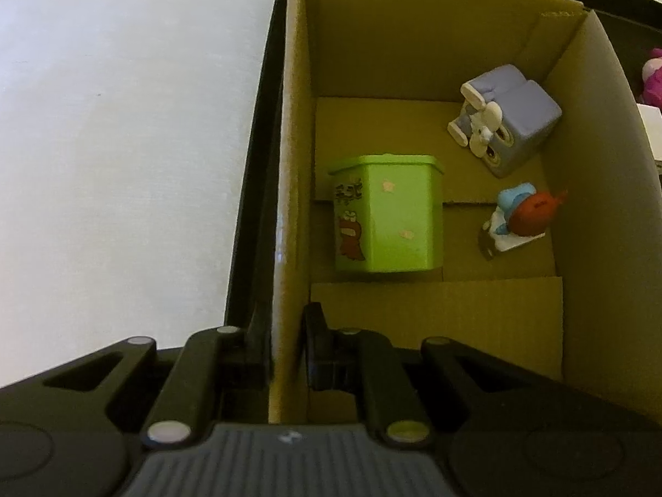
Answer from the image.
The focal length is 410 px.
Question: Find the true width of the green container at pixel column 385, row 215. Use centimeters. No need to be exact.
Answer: 5 centimeters

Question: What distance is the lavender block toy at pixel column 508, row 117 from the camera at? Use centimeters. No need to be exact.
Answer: 18 centimeters

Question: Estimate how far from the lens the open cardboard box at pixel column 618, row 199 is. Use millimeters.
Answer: 140 millimeters

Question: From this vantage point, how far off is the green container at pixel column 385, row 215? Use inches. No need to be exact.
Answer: 6 inches

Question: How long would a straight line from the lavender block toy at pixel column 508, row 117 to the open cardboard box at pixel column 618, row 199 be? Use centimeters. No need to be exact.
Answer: 7 centimeters

